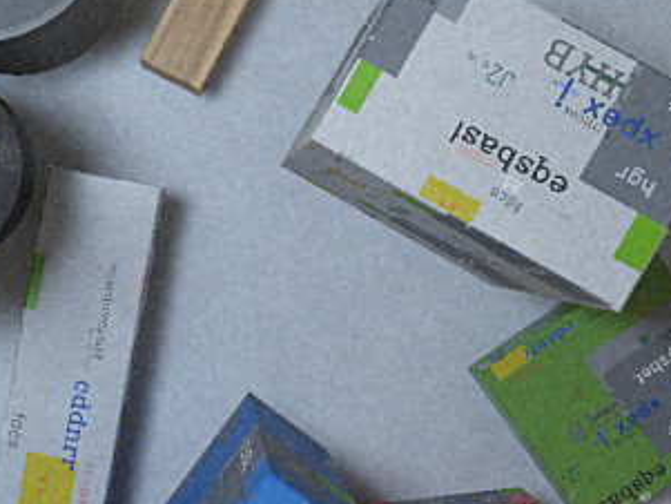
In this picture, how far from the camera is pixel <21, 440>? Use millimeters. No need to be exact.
475 millimeters

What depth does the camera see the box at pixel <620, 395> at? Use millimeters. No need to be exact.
513 millimeters

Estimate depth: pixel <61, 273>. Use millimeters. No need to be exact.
475 millimeters

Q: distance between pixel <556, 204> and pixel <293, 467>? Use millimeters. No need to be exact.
109 millimeters

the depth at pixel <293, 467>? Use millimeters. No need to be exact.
398 millimeters

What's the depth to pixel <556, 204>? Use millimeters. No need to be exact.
373 millimeters

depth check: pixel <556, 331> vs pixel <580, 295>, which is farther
Pixel <556, 331>

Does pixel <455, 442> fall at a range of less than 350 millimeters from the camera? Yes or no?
No

